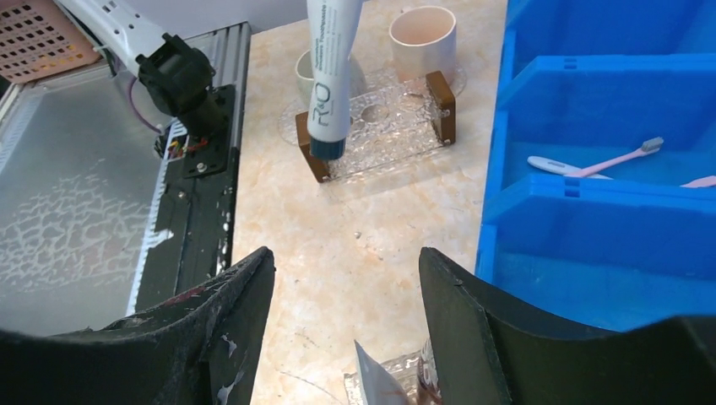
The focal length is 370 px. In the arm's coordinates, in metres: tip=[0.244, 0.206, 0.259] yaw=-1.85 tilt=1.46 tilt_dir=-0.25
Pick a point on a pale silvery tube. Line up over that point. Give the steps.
Pale silvery tube: pixel (329, 59)
Spot straight below the gripper: (400, 366)
Gap right in the picture ≈ -0.014 m
Gap up in the picture ≈ 0.132 m
Picture right, in the arm's axes = (cos(yaw), sin(yaw)) = (cos(-1.85), sin(-1.85)) = (-0.276, -0.961)
Picture up, in the arm's axes = (-sin(yaw), cos(yaw)) = (0.961, -0.276)
Move = gap right · picture right + gap up · picture up = -0.014 · (-0.276, -0.961) + 0.132 · (0.961, -0.276) = (0.131, -0.023) m
Target = tip + move = (0.244, 0.206) + (0.131, -0.023) = (0.375, 0.183) m
Distance to move = √(0.131² + (-0.023)²) = 0.133 m
Lined up to begin with (within 0.02 m)? 0.133 ≥ 0.02, so no
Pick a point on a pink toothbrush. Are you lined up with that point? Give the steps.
Pink toothbrush: pixel (649, 148)
Spot straight below the gripper: (400, 366)
Gap right in the picture ≈ 0.285 m
Gap up in the picture ≈ 0.203 m
Picture right, in the arm's axes = (cos(yaw), sin(yaw)) = (cos(-1.85), sin(-1.85)) = (-0.276, -0.961)
Picture up, in the arm's axes = (-sin(yaw), cos(yaw)) = (0.961, -0.276)
Move = gap right · picture right + gap up · picture up = 0.285 · (-0.276, -0.961) + 0.203 · (0.961, -0.276) = (0.116, -0.330) m
Target = tip + move = (0.244, 0.206) + (0.116, -0.330) = (0.360, -0.124) m
Distance to move = √(0.116² + (-0.330)²) = 0.350 m
Lined up (within 0.02 m)? 0.350 ≥ 0.02, so no
